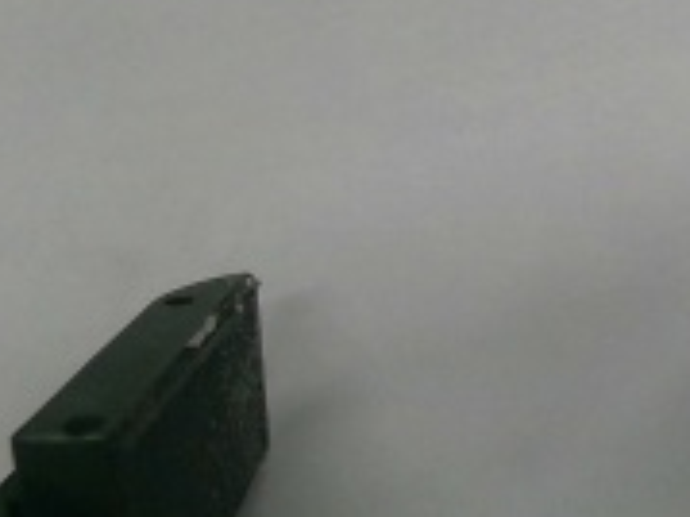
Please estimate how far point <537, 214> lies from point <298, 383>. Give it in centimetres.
Roughly 4.4cm.
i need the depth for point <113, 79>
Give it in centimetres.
Roughly 15.4cm.
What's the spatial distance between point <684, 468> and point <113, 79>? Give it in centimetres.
Roughly 11.4cm.
